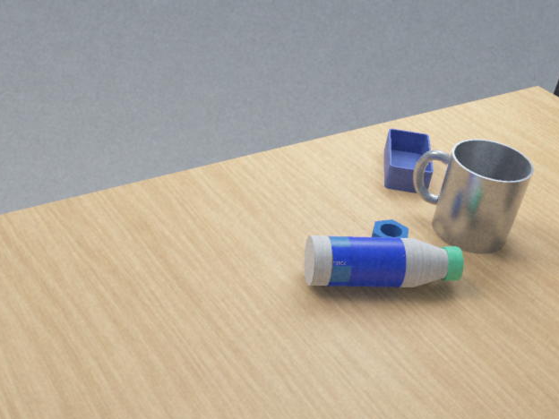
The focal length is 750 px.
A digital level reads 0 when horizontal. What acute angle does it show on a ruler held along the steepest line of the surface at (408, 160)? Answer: ~0°
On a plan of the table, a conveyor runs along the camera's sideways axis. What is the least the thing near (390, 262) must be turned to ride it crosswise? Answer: ~79°
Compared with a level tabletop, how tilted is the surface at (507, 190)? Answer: ~90°
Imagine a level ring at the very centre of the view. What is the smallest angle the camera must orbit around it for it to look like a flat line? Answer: ~35°
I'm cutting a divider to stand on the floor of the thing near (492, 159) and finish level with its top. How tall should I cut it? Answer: ~8.0 centimetres
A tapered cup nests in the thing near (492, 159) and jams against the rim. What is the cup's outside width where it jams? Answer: ~7.2 centimetres
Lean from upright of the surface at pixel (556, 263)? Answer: ~90°
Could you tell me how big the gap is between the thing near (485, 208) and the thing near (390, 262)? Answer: ~4.0 centimetres
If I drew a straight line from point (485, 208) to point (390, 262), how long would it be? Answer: ~11.9 centimetres
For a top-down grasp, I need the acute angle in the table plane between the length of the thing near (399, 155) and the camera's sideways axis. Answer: ~84°
